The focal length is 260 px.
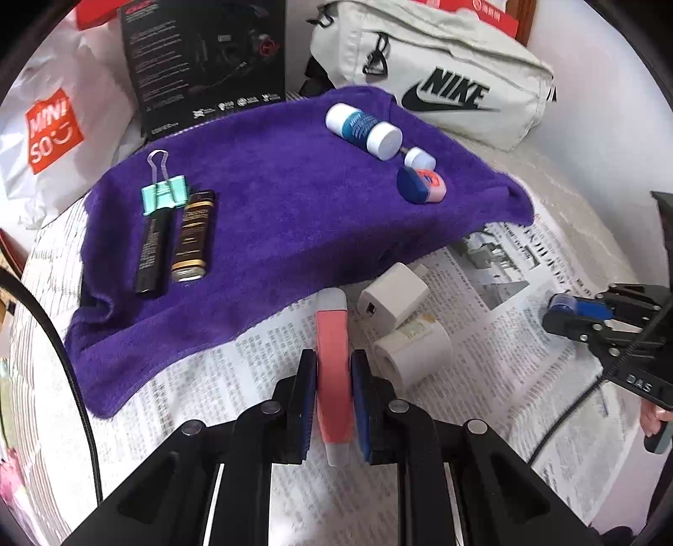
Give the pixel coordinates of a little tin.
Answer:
(419, 185)

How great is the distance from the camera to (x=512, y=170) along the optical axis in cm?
26.4

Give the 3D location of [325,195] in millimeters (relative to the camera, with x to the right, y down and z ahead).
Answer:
(-5, -74, 191)

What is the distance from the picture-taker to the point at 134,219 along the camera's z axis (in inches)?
6.81

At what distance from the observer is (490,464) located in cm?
4.8

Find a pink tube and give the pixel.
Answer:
(334, 356)

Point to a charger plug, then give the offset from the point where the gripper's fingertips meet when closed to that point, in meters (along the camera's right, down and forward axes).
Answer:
[393, 299], offset (0.031, -0.031, -0.004)

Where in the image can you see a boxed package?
(207, 62)

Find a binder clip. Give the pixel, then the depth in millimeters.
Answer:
[161,198], 171 millimeters

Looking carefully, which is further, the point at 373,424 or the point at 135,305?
the point at 135,305

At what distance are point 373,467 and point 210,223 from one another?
0.187 metres

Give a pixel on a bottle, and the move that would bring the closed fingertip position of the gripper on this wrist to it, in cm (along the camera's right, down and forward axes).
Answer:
(364,130), offset (3.0, -18.2, 7.2)

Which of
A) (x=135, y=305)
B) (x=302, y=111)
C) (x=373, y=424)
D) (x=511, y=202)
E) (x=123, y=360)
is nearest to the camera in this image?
(x=373, y=424)

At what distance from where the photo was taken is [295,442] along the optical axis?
0.067 meters

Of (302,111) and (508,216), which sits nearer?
(508,216)

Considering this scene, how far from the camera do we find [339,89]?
25.4 cm

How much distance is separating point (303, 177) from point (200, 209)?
0.088 m

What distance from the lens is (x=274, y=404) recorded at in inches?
3.11

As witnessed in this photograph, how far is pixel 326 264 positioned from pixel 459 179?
0.175m

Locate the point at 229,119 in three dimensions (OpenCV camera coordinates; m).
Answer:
(-0.105, -0.176, 0.206)

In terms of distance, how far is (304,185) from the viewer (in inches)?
7.72

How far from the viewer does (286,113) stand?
22.6cm

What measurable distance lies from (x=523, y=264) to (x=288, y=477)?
0.232 meters
